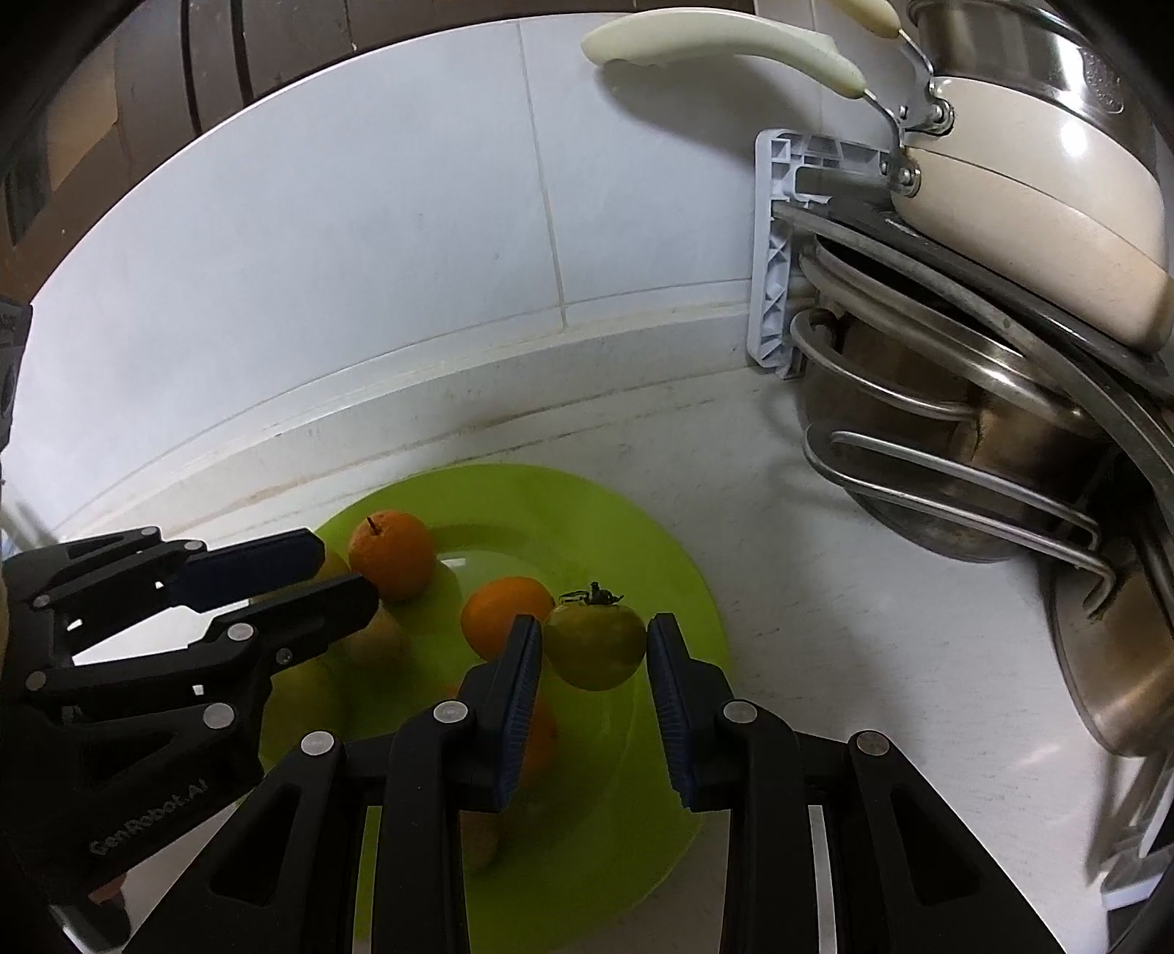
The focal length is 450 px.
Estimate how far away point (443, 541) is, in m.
0.21
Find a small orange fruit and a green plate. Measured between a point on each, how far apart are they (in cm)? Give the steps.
Small orange fruit: at (486, 617), depth: about 15.5 cm
Green plate: at (601, 829), depth: about 11.7 cm
Offset in the image plane: about 7.5 cm
Depth offset = 15.5 - 11.7 = 3.8 cm
Total distance = sqrt(offset in the image plane^2 + depth offset^2) = sqrt(7.5^2 + 3.8^2) = 8.4 cm
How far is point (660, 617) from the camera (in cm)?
11.5
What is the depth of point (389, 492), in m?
0.22
